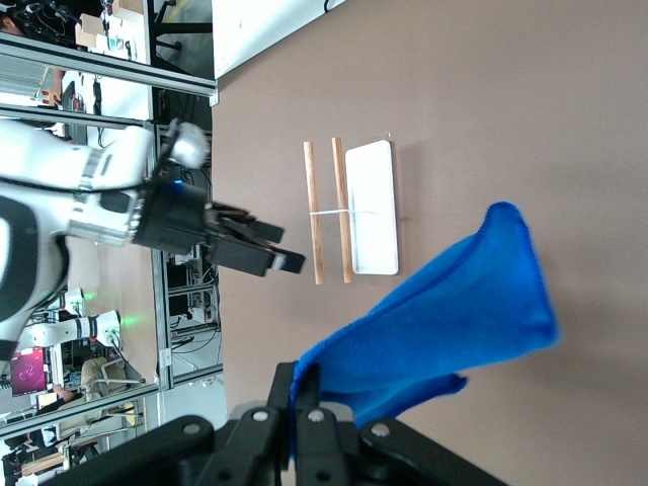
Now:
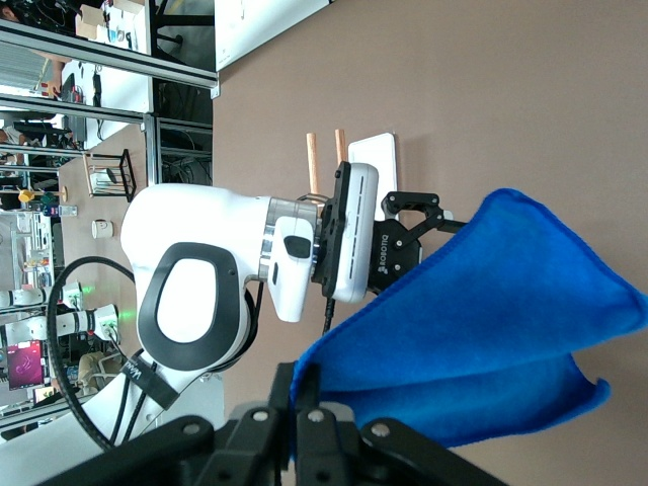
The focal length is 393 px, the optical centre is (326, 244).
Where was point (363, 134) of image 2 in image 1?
[360, 141]
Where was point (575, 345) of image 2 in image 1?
moved
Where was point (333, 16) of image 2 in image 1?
[329, 24]
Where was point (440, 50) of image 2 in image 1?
[435, 58]
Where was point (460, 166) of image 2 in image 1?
[455, 173]
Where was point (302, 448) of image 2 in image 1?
on the gripper
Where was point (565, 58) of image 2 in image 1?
[557, 66]
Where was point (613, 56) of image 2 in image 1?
[603, 64]
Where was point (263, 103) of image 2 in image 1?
[261, 111]
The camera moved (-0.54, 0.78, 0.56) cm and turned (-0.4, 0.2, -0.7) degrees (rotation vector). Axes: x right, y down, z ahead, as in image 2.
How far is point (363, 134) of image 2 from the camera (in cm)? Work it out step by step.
Same point in image 1: (360, 141)
Lens distortion: small
Without the rotation = (360, 141) rotated by (0.4, -0.2, 0.7) degrees = (360, 139)
Shift in y = 139 - 134 = 5 px, too small to triangulate
Depth by eye ~ 72.3 cm
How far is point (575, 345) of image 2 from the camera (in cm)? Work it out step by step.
Same point in image 1: it moved, so can't triangulate
Depth by eye ~ 20.7 cm
